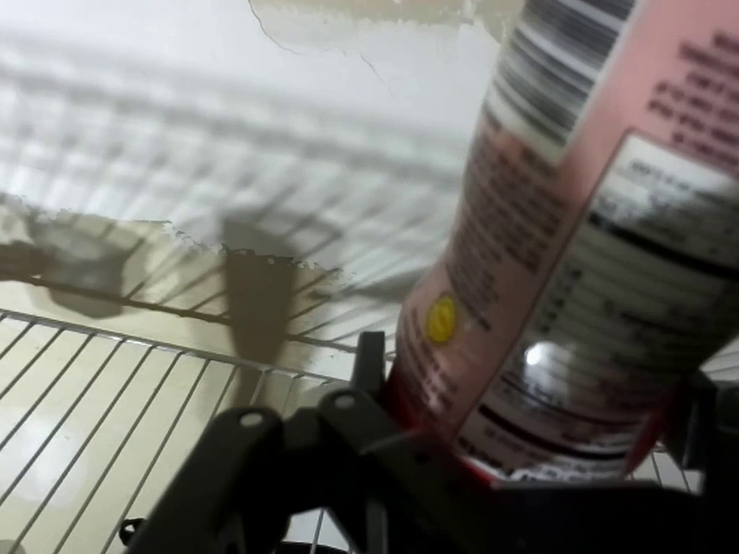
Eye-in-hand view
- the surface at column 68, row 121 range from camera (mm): 422
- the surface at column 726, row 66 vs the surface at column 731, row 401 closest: surface at column 726, row 66
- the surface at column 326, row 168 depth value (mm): 412
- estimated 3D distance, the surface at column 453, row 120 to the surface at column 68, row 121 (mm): 275
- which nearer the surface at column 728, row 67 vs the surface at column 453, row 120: surface at column 728, row 67
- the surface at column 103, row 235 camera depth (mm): 473
